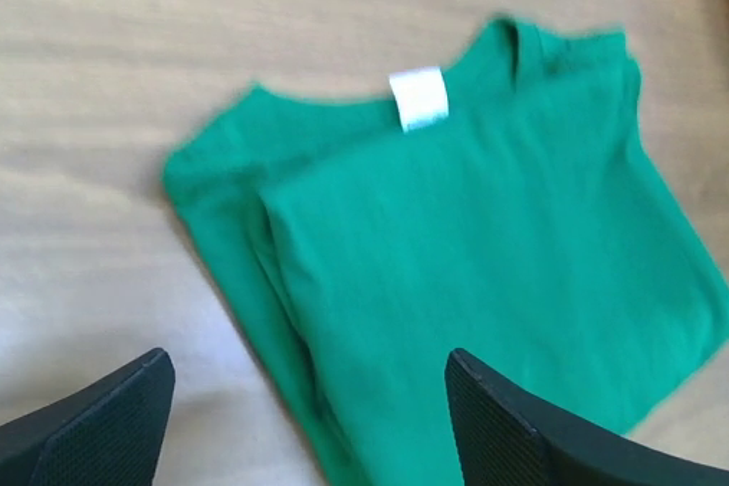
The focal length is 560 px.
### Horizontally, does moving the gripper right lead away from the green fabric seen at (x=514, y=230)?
no

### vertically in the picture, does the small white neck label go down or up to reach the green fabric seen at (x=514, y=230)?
down

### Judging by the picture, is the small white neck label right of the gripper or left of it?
right

